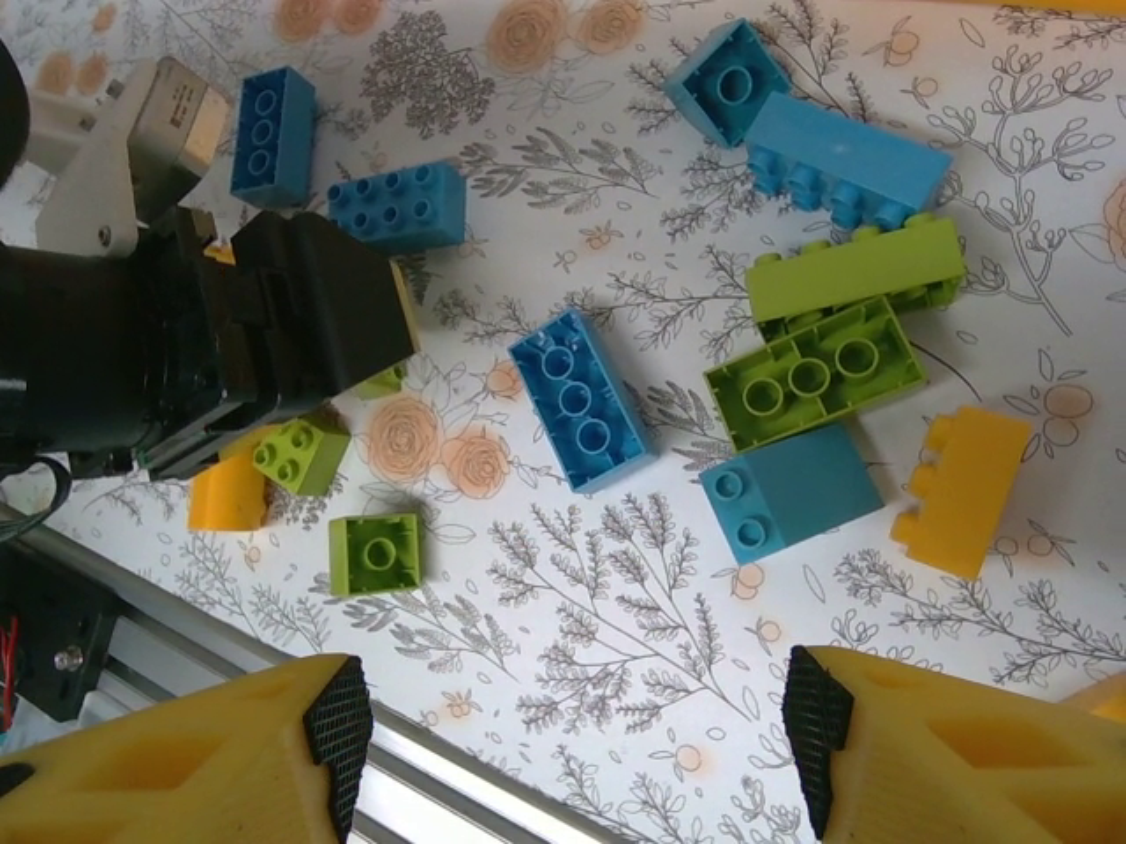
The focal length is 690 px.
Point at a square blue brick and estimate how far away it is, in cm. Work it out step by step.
Pixel: (789, 491)
Edges: (771, 443), (810, 537)
Size in the image = √((810 − 771)² + (537 − 443)²) = 102 px
Physical size ≈ 3.1 cm
Depth = focal length × physical size ÷ size in the image = 690 × 3.1 ÷ 102 = 21.0 cm
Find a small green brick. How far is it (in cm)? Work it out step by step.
Pixel: (373, 556)
Edges: (329, 558), (420, 551)
Size in the image = √((420 − 329)² + (558 − 551)²) = 91 px
Physical size ≈ 3.7 cm
Depth = focal length × physical size ÷ size in the image = 690 × 3.7 ÷ 91 = 28.1 cm
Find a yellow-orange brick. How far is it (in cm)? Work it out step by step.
Pixel: (959, 491)
Edges: (931, 566), (987, 412)
Size in the image = √((987 − 931)² + (566 − 412)²) = 164 px
Physical size ≈ 4.7 cm
Depth = focal length × physical size ÷ size in the image = 690 × 4.7 ÷ 164 = 19.8 cm
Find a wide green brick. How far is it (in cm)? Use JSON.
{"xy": [813, 373], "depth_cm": 23.1}
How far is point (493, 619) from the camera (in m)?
0.282
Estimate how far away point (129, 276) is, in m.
0.193
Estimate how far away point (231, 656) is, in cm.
33.4
